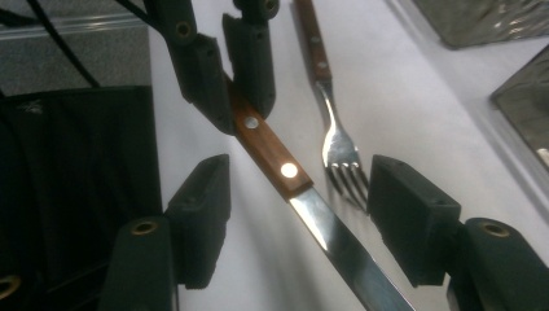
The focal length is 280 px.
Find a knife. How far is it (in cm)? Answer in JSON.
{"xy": [376, 292], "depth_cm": 9.2}
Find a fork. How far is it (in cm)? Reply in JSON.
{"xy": [339, 150], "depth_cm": 17.9}
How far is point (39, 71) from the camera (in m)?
0.994
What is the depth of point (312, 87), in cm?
20.4
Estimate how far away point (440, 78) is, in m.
0.223
